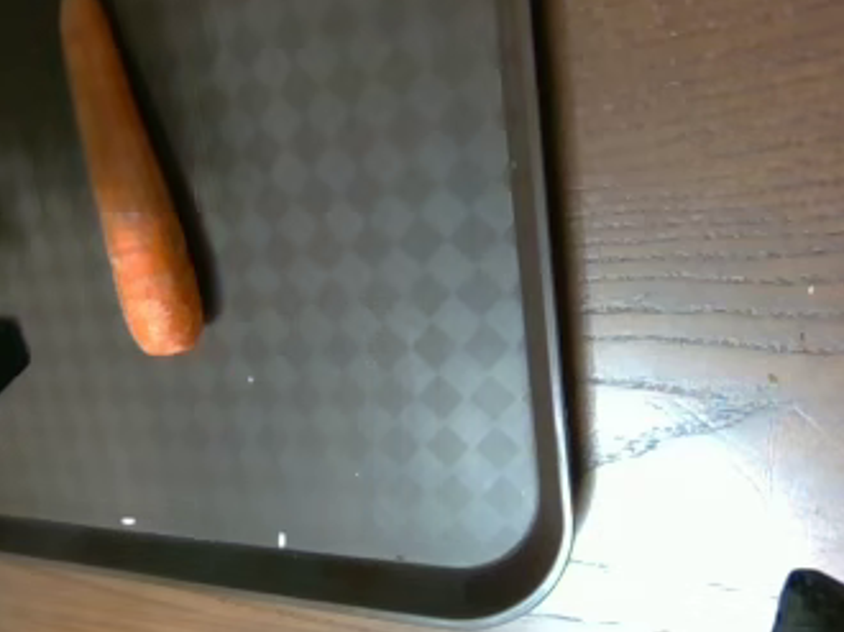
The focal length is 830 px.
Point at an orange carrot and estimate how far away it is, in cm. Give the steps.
Location: (157, 282)
Edge pixels: (90, 173), (155, 157)
Apparent size = √((155 - 90)² + (173 - 157)²) = 67 px
True size ≈ 2.3 cm
Depth = focal length · true size / apparent size = 830 · 2.3 / 67 = 28.5 cm
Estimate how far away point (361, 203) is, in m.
0.275
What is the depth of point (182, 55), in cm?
28.9
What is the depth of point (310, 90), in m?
0.271
